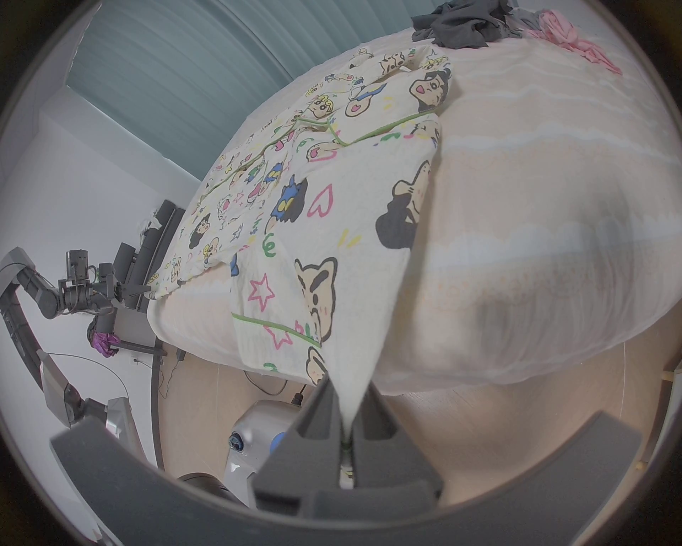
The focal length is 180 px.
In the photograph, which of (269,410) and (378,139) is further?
(269,410)

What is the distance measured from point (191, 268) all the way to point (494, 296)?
0.33 metres

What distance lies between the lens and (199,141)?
54.22 inches

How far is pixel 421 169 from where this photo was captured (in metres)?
0.08

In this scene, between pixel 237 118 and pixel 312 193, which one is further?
pixel 237 118

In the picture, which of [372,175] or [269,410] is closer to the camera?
[372,175]

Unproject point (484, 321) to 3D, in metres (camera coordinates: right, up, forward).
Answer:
(0.064, -0.022, 0.067)

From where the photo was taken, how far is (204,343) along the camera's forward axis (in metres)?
0.20

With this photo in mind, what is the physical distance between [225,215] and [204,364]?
3.645 feet

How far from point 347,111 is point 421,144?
0.287 feet

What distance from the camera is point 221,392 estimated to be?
71.4cm

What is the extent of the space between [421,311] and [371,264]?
35 mm

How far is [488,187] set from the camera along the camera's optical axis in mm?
76

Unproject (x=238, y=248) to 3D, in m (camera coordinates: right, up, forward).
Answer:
(-0.097, 0.023, 0.160)

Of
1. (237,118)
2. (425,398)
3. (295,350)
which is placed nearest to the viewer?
(295,350)

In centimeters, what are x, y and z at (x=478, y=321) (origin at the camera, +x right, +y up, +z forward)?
(6.1, -2.2, 6.9)

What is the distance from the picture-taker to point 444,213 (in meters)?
0.08

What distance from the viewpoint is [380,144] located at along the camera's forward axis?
0.307 feet

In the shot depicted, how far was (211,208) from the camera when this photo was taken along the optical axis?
0.28 meters

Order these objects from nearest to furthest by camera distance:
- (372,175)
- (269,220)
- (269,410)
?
(372,175) → (269,220) → (269,410)

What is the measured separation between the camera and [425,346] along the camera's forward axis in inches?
3.11

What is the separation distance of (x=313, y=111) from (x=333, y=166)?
7.63 inches
